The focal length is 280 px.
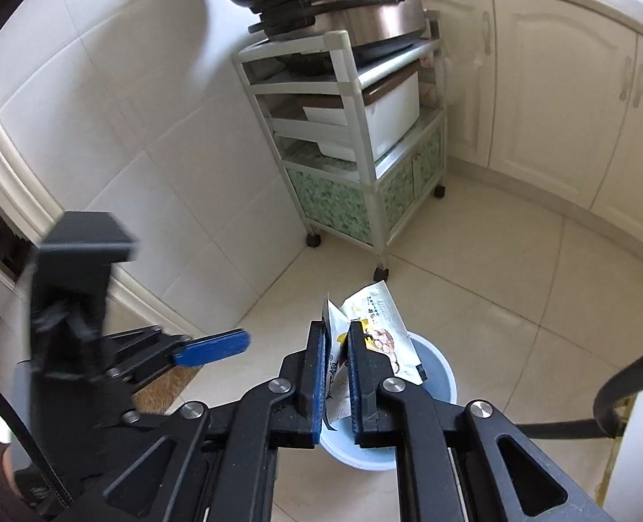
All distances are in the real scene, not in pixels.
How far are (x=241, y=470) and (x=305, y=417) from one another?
0.03m

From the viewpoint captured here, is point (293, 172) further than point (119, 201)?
Yes

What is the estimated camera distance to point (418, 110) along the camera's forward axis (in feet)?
2.26

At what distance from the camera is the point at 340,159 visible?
0.66 m

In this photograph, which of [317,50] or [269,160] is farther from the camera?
[269,160]

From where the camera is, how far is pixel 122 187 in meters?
0.48

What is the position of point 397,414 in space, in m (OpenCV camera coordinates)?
(0.021, 0.042, 0.068)

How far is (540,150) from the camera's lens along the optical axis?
665 mm

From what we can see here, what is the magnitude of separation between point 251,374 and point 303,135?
0.70 metres

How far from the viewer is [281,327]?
2.928 feet

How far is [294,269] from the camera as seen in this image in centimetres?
101.4

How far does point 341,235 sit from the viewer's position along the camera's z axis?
0.91m

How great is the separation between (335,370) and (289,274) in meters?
0.90

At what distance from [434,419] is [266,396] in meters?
0.05

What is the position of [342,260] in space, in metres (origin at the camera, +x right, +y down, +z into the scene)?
(0.071, -0.003, 0.982)

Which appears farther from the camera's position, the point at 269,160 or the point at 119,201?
the point at 269,160

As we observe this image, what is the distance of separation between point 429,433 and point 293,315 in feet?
2.86

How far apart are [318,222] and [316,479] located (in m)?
0.78

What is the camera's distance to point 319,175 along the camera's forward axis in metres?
0.71

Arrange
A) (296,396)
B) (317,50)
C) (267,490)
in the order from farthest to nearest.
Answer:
(317,50) > (296,396) > (267,490)

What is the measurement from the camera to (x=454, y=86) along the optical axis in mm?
696

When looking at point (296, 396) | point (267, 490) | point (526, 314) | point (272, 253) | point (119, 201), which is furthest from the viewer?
point (272, 253)

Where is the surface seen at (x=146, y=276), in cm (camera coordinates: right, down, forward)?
(-43.4, 3.7, 60.3)
